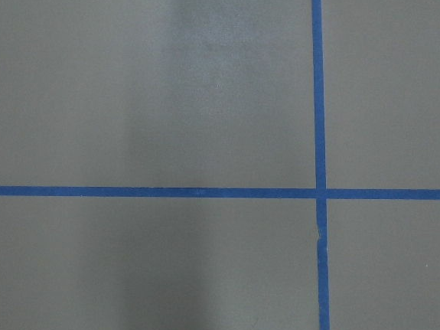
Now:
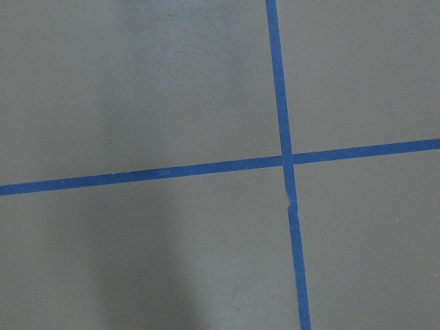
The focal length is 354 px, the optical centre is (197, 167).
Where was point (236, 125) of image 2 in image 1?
[274, 154]
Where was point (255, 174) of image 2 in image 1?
[288, 204]
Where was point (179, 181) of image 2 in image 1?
[213, 202]
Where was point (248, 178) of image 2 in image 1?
[280, 206]
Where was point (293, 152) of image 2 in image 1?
[327, 187]
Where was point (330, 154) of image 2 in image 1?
[364, 192]
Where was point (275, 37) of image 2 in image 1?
[319, 76]
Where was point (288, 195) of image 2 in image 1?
[319, 228]
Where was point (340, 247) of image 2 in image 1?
[367, 287]
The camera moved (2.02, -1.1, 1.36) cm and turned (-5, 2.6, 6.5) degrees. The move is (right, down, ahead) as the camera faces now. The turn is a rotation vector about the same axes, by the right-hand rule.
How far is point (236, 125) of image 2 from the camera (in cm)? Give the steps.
Match in image 1: (274, 154)
Lens distortion: small
Without the rotation = (274, 154) rotated by (5, -2.6, -6.5) degrees = (254, 115)
Disparity in x = 254 − 236 = 18 px
Pixels from centre = 254 − 197 = 57 px
Depth = (focal length × move right − pixels from centre × move ahead) ÷ disparity = (354 × 2.02 − 57 × 1.36) ÷ 18 = (715.08 − 77.52) ÷ 18 = 637.56 ÷ 18 = 35.4 cm
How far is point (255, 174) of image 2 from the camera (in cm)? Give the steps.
Match in image 1: (288, 204)
Lens distortion: small
Without the rotation = (288, 204) rotated by (5, -2.6, -6.5) degrees = (273, 163)
Disparity in x = 273 − 255 = 18 px
Pixels from centre = 273 − 197 = 76 px
Depth = (focal length × move right − pixels from centre × move ahead) ÷ disparity = (354 × 2.02 − 76 × 1.36) ÷ 18 = (715.08 − 103.36) ÷ 18 = 611.72 ÷ 18 = 34.0 cm
